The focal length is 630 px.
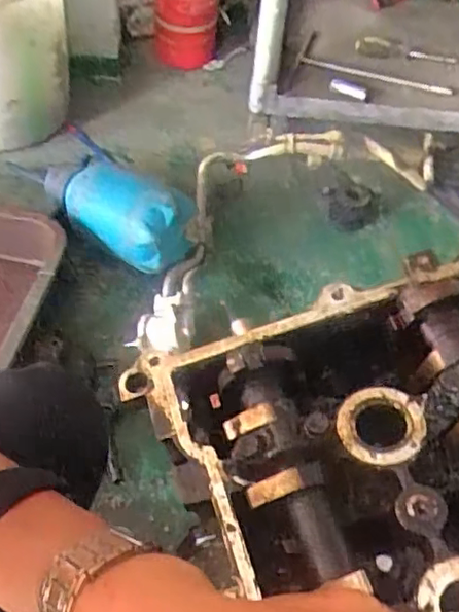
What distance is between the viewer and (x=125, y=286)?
3.165 ft

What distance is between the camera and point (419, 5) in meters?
1.340

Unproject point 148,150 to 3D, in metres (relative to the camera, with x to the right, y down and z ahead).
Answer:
(-0.157, -0.294, 1.248)

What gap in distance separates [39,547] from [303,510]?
116 millimetres

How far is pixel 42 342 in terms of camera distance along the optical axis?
100.3 cm

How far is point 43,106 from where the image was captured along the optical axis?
115.4 cm

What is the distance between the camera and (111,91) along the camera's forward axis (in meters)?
1.299

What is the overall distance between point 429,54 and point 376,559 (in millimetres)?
1134

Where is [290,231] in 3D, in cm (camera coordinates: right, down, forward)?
(10.6, -12.8, 115.8)

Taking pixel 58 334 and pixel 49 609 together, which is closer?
pixel 49 609

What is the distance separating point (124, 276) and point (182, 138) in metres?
0.341

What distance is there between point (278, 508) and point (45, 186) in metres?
0.880

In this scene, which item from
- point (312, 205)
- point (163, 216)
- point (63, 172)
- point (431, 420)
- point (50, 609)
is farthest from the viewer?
point (312, 205)

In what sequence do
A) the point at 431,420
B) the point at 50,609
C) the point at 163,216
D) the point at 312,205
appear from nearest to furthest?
the point at 50,609, the point at 431,420, the point at 163,216, the point at 312,205

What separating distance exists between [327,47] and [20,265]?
723mm

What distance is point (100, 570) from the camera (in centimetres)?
22.9

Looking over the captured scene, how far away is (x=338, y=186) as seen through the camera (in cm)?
115.4

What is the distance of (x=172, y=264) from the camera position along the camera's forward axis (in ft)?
3.174

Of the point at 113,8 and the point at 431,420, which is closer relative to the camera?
the point at 431,420

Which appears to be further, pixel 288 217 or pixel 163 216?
pixel 288 217

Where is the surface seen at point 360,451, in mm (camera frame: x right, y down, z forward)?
(61, 69, 296)

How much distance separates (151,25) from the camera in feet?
4.434

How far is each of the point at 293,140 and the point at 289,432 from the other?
88.0 centimetres
